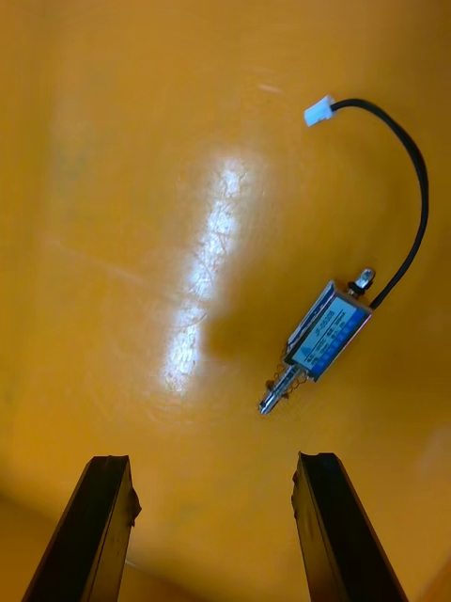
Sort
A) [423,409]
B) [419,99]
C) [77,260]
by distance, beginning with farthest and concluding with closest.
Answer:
[77,260] → [423,409] → [419,99]

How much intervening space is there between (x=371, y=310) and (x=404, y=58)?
7.1 cm

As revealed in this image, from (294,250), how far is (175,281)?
45mm

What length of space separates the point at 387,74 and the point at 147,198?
0.083 m

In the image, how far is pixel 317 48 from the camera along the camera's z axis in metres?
0.106

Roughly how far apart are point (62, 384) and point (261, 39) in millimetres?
155

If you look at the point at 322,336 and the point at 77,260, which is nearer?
the point at 322,336

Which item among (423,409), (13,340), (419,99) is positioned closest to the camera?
(419,99)

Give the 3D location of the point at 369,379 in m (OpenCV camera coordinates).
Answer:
(0.053, 0.031, 0.128)

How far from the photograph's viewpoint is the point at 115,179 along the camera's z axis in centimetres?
13.3

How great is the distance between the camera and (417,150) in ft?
0.347

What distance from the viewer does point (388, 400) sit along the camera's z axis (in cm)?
12.8

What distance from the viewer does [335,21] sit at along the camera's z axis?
10.3 centimetres

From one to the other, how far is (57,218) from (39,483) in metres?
0.138

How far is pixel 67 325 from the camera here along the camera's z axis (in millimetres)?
157

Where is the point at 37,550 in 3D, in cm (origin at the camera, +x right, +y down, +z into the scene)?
(-9.1, 13.1, 18.5)

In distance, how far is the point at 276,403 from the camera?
140 mm

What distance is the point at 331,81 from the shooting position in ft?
0.351

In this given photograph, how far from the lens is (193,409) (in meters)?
0.151

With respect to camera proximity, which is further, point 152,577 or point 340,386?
point 152,577

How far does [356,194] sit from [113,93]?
0.288ft

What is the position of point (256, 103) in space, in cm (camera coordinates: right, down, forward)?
(1.3, -5.8, 11.4)

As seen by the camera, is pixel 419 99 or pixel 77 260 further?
pixel 77 260
